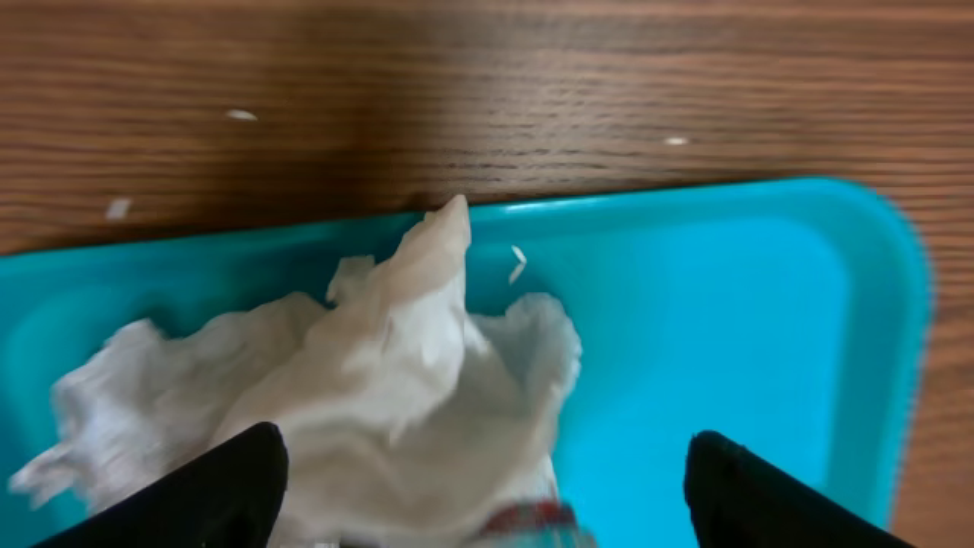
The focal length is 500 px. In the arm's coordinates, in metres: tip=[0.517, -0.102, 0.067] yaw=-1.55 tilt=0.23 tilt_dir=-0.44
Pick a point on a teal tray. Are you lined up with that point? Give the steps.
Teal tray: pixel (741, 289)
Where the gripper would land: (469, 355)
Offset right in the picture ≈ 0.090 m
Offset up in the picture ≈ 0.012 m
Picture right, in the arm's axes = (cos(yaw), sin(yaw)) = (cos(-1.55), sin(-1.55)) = (0.021, -1.000)
Picture up, in the arm's axes = (-sin(yaw), cos(yaw)) = (1.000, 0.021)
Move = offset right × picture right + offset up × picture up = 0.090 × (0.021, -1.000) + 0.012 × (1.000, 0.021) = (0.014, -0.090) m
Target = tip + move = (0.517, -0.102) + (0.014, -0.090) = (0.531, -0.192) m
Distance to move = √(0.014² + (-0.090)²) = 0.091 m
Lined up (within 0.02 m)? 0.091 ≥ 0.02, so no
